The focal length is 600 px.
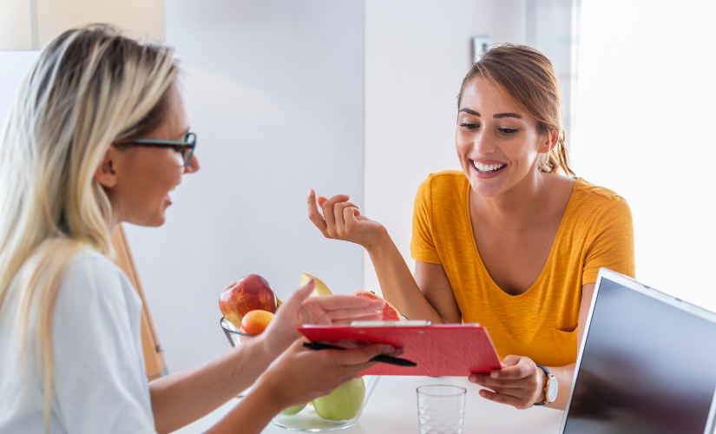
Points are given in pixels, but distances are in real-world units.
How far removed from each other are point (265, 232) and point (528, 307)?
1.22 m

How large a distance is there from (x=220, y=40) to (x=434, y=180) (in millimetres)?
1194

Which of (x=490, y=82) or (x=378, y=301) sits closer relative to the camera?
(x=378, y=301)

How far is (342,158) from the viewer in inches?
87.0

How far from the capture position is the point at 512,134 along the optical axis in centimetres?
138

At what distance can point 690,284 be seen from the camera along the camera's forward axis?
2.91 metres

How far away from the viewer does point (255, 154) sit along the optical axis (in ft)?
7.70

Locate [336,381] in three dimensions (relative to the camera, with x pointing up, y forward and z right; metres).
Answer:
(-0.22, 0.81, -0.03)

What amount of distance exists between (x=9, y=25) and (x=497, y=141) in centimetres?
144

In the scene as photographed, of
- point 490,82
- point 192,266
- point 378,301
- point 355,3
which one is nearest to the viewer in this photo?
point 378,301

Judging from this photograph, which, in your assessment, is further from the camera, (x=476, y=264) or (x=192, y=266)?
(x=192, y=266)

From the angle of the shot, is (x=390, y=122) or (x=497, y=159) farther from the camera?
(x=390, y=122)

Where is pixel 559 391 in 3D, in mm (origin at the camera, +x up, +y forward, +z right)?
(-339, 1159, 391)

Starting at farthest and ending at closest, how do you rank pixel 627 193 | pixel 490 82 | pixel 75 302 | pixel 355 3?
1. pixel 627 193
2. pixel 355 3
3. pixel 490 82
4. pixel 75 302

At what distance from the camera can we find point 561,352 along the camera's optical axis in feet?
4.73

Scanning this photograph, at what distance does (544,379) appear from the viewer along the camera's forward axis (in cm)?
107

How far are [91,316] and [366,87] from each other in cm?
163

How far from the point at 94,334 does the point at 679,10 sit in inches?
119

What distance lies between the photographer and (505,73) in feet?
4.50

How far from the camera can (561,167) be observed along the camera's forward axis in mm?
1614

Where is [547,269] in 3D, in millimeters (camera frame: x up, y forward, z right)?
(-126, 1433, 454)

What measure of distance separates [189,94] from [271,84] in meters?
0.39

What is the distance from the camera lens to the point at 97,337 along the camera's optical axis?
676 mm
